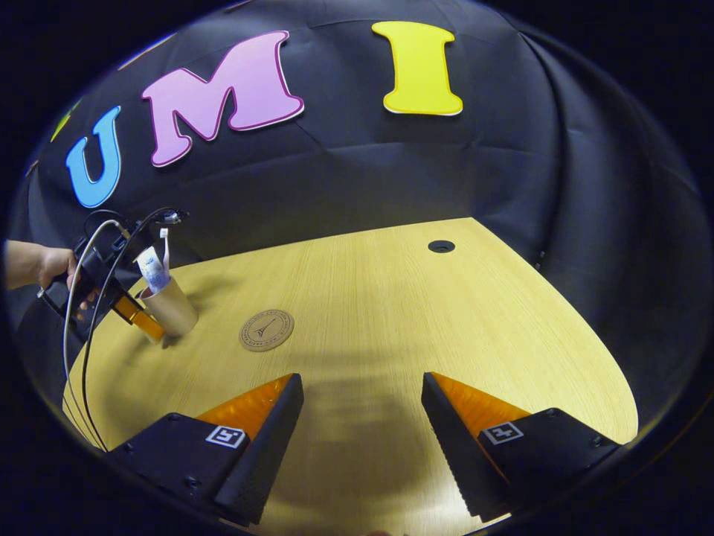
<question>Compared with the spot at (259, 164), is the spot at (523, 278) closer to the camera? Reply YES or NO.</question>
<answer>YES</answer>
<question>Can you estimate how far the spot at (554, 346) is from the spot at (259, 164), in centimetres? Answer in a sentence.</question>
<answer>My estimate is 61.0 cm.</answer>
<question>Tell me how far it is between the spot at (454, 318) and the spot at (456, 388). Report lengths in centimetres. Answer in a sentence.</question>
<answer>That's roughly 19.7 cm.</answer>
